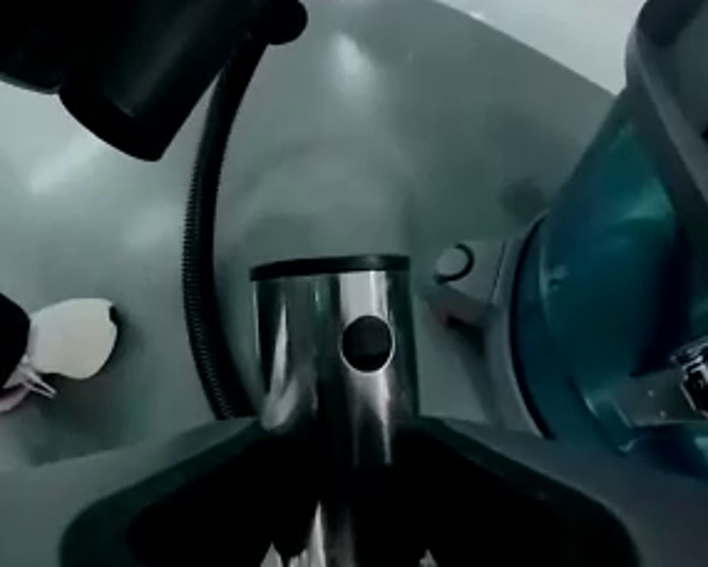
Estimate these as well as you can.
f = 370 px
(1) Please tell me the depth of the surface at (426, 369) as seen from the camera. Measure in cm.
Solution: 40.4 centimetres
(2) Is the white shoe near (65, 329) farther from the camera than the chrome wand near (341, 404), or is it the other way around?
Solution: The white shoe
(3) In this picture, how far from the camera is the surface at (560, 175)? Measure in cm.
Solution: 47.7 centimetres
